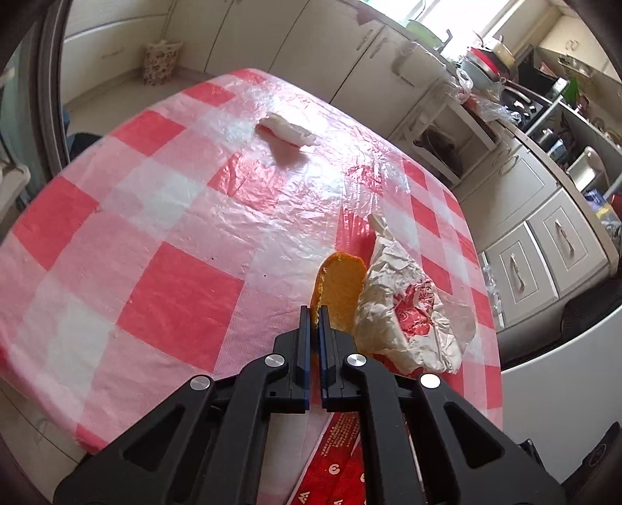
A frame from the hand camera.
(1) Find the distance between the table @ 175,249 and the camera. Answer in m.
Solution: About 0.122 m.
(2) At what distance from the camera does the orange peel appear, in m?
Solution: About 0.127 m.
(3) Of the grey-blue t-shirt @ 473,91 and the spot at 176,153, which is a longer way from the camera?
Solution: I can't tell, because I don't see any grey-blue t-shirt.
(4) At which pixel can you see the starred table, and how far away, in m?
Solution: I can't spot any starred table.
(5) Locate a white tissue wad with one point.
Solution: 288,130
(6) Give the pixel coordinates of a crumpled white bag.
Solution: 404,310
